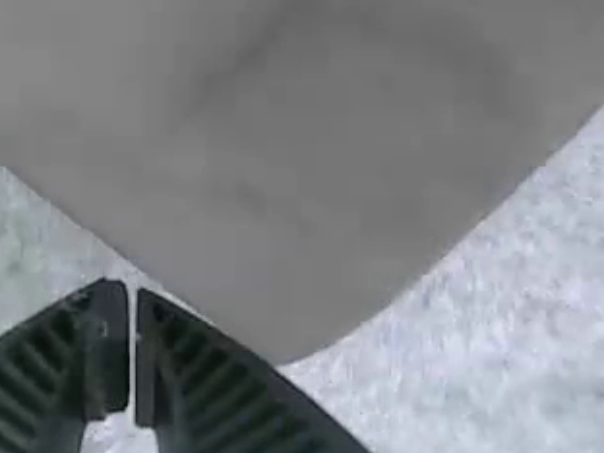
I want to know how far the surface at 481,299 is from the camera. Answer in inches. Just the number.
10.3
I want to know how far the surface at 202,270 is from the camera. Answer in inches. Just the number.
6.6
I want to know how far the surface at 186,169 is from the camera. Answer in inches. Just the number.
6.3
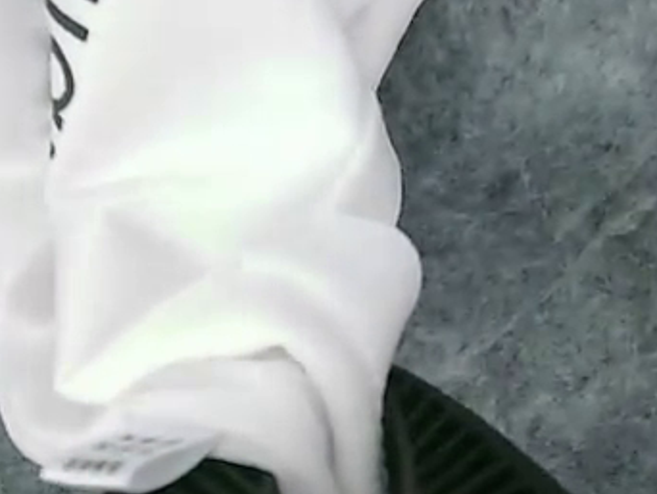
I want to know how far the small label at 129,454 is from the camera. Answer in inches. Just the number.
4.0
I want to know how far the surface at 556,187 is from the camera. Answer in inches. Just the number.
7.5
I want to know how far the surface at 631,335 is from the camera. Answer in inches. Just the number.
8.0
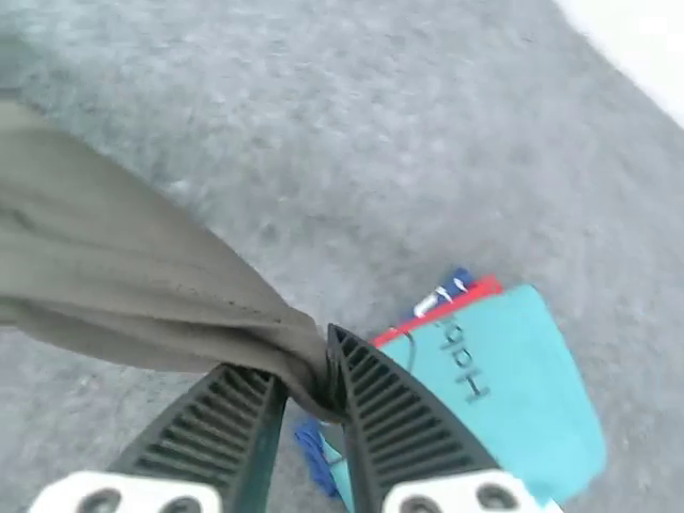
I want to know how far the surface at 606,168 is from the camera. Answer in inches. Just the number.
16.0
I want to know how far the surface at 415,187 is from the camera. Answer in inches. Just the number.
13.9
I want to know how far the surface at 392,233 is from the camera. Answer in inches. Just the number.
13.6
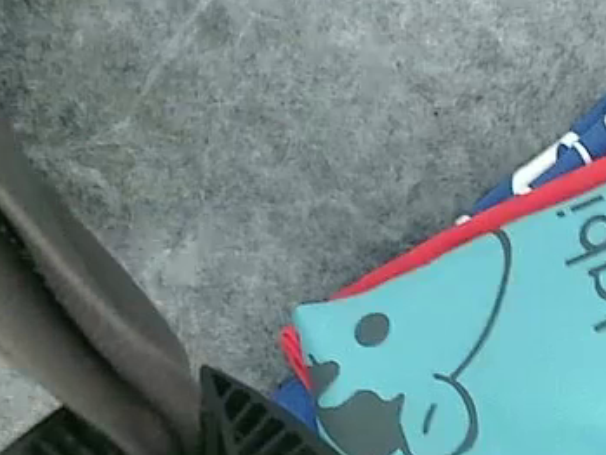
I want to know how far the surface at 261,209 is from the camera. Answer in inches. Just the number.
10.6
I want to know how far the surface at 245,151 is from the camera. Answer in inches. Just the number.
10.4
I want to know how far the surface at 171,226 is from the camera. Answer in inches. Just the number.
10.3
